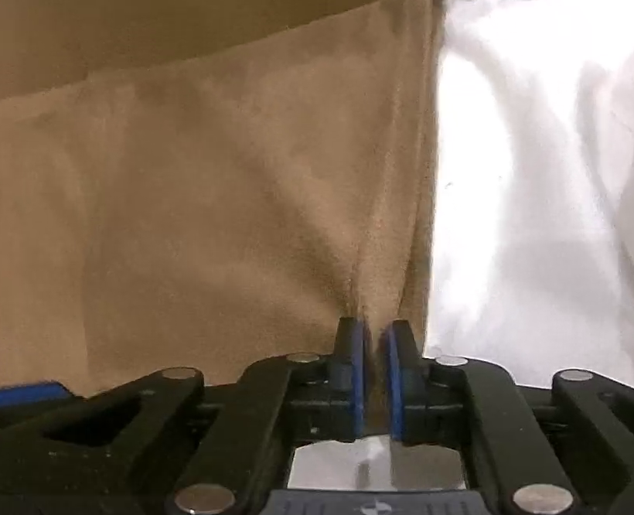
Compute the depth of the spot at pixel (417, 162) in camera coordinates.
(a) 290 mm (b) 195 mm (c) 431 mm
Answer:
b
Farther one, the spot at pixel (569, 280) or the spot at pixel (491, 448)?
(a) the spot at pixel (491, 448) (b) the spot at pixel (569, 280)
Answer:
b
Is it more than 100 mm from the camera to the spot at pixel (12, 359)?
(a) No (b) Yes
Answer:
b
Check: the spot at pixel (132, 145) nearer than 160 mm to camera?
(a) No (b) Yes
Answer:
a
